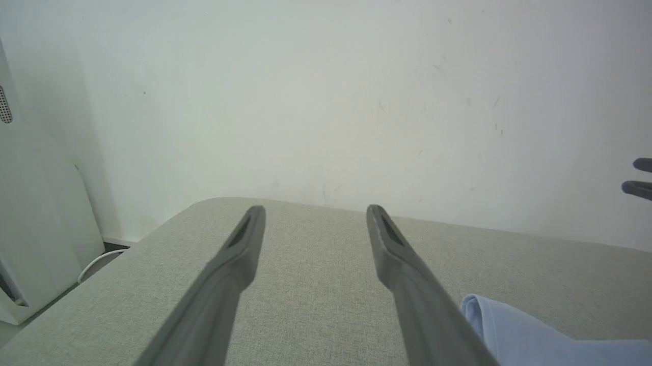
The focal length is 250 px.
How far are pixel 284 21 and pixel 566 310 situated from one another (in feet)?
2.331

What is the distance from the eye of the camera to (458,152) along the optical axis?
0.624 m

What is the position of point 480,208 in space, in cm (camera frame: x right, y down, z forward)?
(42.1, 8.8, 66.7)

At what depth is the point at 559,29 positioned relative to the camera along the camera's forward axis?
0.505m

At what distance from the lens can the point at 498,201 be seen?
0.653 m

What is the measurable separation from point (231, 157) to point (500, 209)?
75.0cm

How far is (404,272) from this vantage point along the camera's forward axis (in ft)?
0.232

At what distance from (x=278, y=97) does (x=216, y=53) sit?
0.182 meters

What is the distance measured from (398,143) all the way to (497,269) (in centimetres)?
35.3

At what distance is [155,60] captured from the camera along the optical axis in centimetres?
63.3

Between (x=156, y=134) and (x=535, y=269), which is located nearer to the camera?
(x=535, y=269)

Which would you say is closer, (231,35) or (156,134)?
(231,35)

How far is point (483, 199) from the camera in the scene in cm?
65.7

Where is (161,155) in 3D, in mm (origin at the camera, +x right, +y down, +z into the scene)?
(-476, -59, 731)

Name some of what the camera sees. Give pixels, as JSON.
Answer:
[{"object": "white appliance", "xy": [35, 229]}, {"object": "garment", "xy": [530, 336]}]

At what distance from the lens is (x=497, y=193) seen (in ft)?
2.123

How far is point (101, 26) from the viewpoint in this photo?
616 mm
